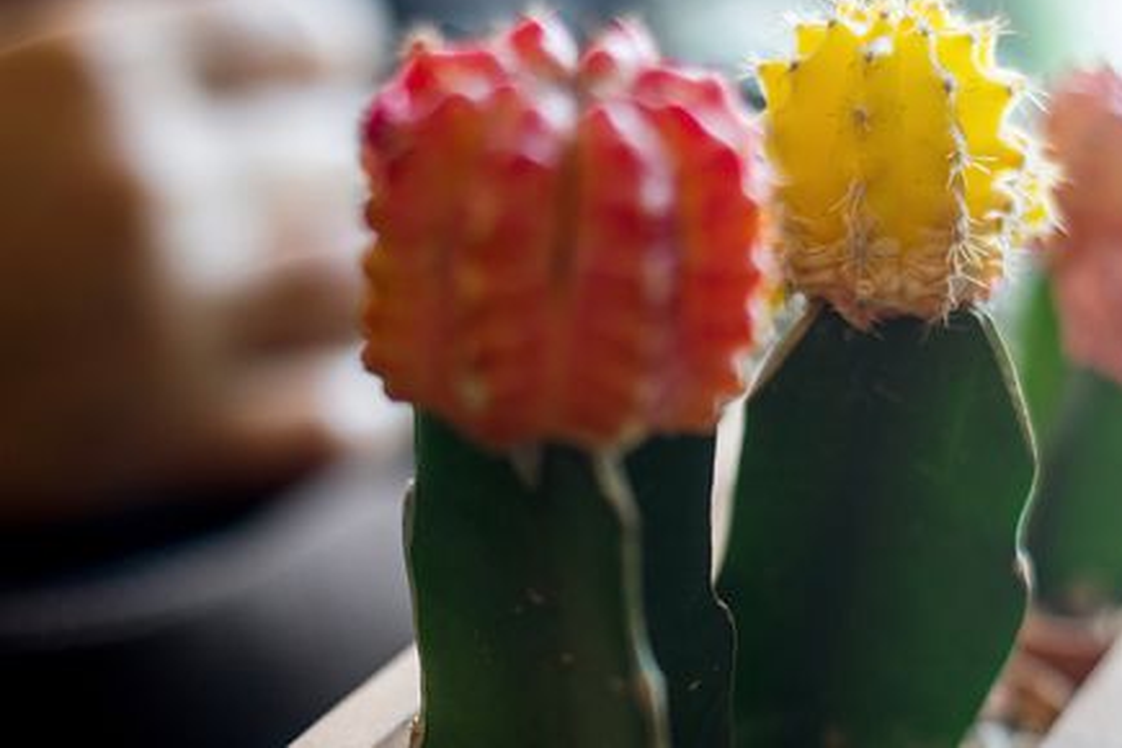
The physical width of the cactus crown @ (561, 238) comes out to 4.1 cm.
Of the spiny yellow cactus top and the cactus crown @ (561, 238), the one nearer the lens is the cactus crown.
The distance from the green cactus stem @ (1094, 470) to the spiny yellow cactus top @ (898, 156) is 10.1 cm.
The estimated depth of the green cactus stem @ (1094, 470) from the camera is 36.1 cm.
